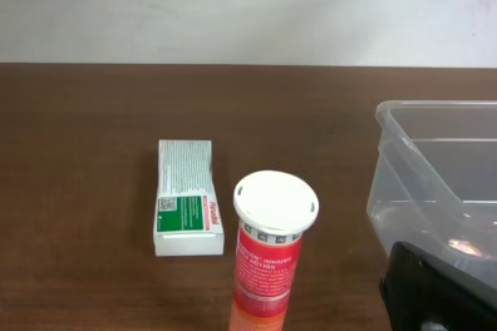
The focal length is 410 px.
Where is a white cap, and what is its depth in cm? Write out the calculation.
Position in the image: (275, 197)
Opposite edges: (235, 189), (316, 216)
Span in the image = √((316 − 235)² + (216 − 189)²) = 85 px
Actual span ≈ 3.3 cm
Depth = focal length × actual span / span in the image = 410 × 3.3 / 85 = 15.9 cm
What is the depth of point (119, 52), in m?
0.615
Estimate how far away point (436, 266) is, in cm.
7.9
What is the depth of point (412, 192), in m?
0.267
